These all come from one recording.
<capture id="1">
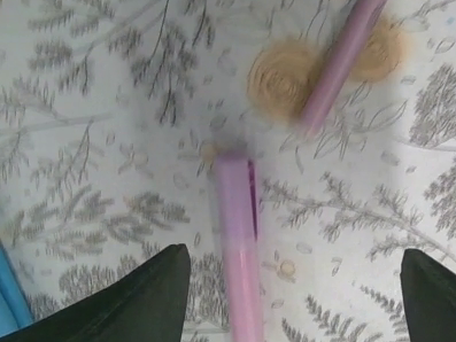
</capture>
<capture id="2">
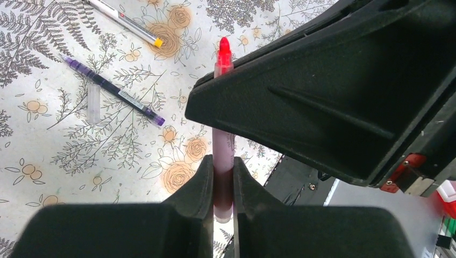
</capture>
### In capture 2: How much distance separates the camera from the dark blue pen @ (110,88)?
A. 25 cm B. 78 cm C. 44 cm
A

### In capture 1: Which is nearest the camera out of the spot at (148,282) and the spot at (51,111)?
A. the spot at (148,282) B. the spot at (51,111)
A

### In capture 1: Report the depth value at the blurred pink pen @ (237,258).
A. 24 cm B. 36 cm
A

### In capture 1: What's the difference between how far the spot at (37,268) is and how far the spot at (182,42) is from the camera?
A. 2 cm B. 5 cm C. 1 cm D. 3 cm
B

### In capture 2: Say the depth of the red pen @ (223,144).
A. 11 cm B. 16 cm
A

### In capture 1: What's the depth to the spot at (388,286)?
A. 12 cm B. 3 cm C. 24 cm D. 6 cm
C

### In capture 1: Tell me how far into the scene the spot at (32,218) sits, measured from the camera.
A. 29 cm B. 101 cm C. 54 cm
A

